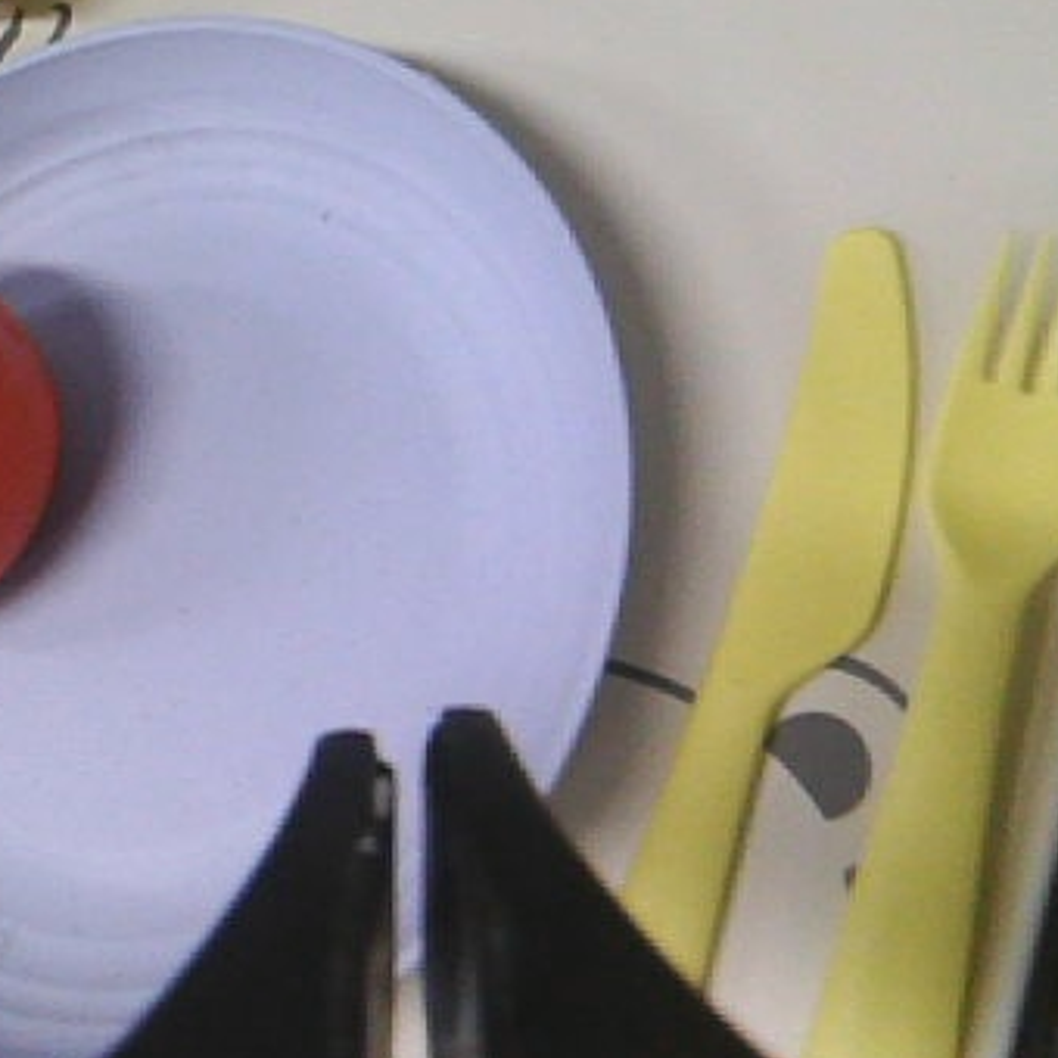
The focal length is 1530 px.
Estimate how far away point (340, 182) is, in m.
0.307
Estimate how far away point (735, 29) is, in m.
0.286
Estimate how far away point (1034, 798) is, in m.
0.222
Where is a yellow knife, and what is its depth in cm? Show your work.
Location: (813, 586)
Edge pixels: (735, 590), (865, 632)
Span in pixels = √((865 - 735)² + (632 - 590)²) = 137 px
True span ≈ 2.1 cm
Distance from the camera = focal length · true span / span in pixels = 1530 · 2.1 / 137 = 23.5 cm
